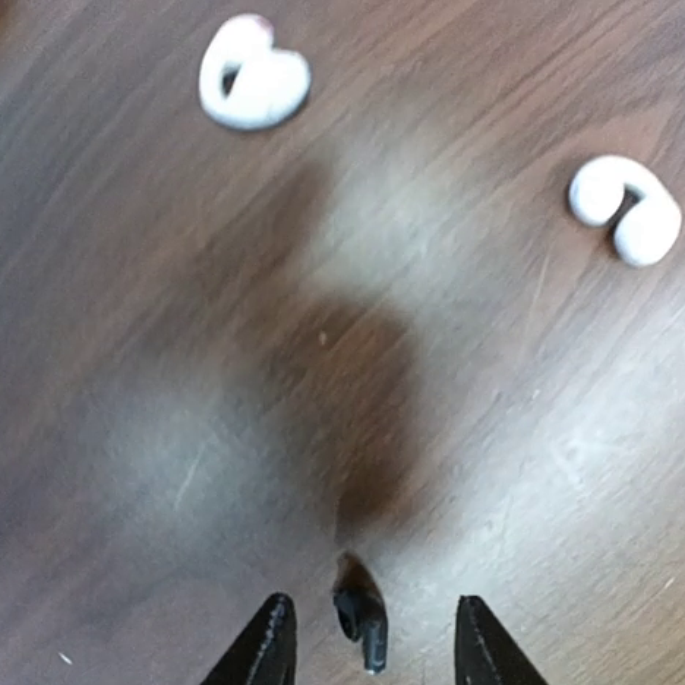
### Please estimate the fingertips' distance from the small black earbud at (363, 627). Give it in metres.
0.03 m.

